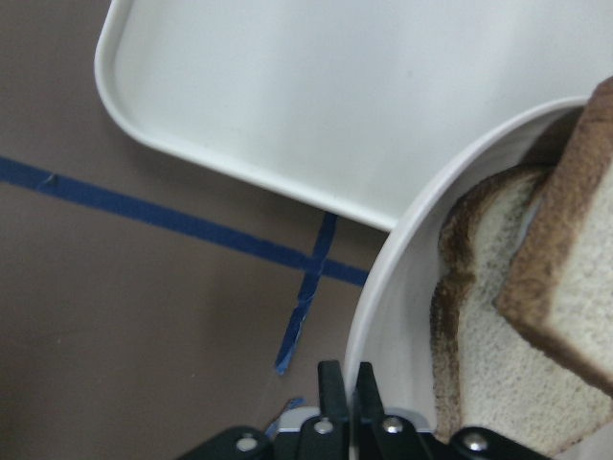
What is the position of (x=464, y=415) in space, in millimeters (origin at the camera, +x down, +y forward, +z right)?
(73, 177, 62)

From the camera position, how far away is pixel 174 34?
0.756 feet

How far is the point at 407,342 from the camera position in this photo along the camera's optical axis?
17.1 cm

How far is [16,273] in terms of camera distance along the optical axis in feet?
0.697

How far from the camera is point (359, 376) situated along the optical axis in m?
0.144

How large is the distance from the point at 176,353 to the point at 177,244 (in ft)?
0.197

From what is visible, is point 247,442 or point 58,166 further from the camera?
point 58,166

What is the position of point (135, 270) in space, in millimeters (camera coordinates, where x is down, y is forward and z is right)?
(20, 233, -91)

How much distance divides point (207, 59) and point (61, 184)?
9.8 cm

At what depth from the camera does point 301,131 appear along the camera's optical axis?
25.4cm

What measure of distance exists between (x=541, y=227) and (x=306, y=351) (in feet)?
0.536

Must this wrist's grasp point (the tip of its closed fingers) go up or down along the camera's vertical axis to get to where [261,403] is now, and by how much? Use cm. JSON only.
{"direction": "down", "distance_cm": 4.3}

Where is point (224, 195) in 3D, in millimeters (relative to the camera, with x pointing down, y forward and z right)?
(-20, 245, -47)

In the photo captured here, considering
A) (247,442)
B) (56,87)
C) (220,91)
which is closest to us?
(247,442)

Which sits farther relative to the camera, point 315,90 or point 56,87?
point 315,90

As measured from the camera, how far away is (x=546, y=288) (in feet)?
0.447

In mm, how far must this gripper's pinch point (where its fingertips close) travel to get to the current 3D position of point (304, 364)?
110

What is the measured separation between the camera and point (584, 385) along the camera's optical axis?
19.9cm

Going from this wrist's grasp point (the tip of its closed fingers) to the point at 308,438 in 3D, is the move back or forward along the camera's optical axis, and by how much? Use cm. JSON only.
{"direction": "back", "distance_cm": 5.1}

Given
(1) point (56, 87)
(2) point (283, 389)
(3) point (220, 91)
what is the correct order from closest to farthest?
1. (1) point (56, 87)
2. (3) point (220, 91)
3. (2) point (283, 389)

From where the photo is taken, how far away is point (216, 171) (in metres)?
0.241

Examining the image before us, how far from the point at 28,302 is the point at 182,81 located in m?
0.134

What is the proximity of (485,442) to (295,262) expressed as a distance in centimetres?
16.8

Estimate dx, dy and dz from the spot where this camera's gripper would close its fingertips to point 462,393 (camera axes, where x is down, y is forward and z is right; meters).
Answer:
(0.005, 0.012, 0.047)

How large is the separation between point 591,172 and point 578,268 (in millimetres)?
31

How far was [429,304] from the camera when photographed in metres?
0.174
